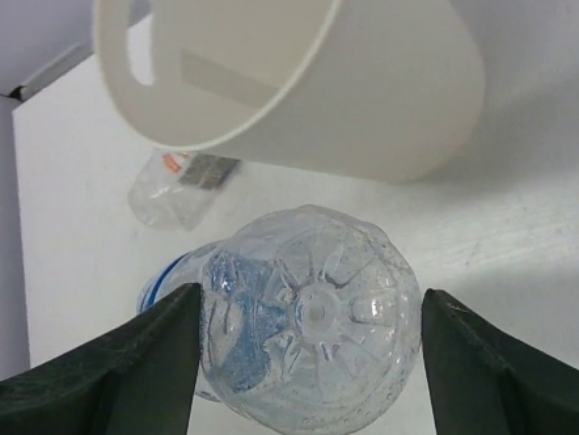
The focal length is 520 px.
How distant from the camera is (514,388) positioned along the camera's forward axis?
0.077m

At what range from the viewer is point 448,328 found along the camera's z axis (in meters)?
0.114

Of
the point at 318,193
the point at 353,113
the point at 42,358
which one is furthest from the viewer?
the point at 42,358

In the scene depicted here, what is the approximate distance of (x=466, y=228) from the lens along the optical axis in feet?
1.380

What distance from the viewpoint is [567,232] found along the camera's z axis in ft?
1.225

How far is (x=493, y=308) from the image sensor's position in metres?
0.402

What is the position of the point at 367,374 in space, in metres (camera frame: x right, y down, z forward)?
(0.023, 0.045, 0.146)

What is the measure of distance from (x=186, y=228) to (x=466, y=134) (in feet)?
1.148

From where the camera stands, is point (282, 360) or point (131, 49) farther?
point (131, 49)

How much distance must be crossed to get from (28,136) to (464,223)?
74.9 cm

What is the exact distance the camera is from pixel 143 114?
32.0 cm

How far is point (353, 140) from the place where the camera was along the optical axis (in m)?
0.313

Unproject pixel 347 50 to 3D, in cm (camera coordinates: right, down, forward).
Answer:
(2.8, -7.8, 24.3)

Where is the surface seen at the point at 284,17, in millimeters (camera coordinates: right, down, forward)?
(-3, -153, 400)

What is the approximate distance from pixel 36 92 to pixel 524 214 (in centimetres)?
82.5

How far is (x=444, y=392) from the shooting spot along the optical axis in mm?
118

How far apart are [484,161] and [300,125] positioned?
21.6 cm

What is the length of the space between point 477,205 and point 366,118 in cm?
17.0

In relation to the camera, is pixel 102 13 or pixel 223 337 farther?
pixel 102 13

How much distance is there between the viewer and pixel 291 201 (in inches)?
21.08

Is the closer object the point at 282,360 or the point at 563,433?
the point at 563,433

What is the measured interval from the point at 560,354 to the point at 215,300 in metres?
0.320

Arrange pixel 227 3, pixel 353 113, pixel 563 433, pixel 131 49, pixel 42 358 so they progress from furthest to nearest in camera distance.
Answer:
pixel 42 358 > pixel 227 3 > pixel 131 49 > pixel 353 113 > pixel 563 433
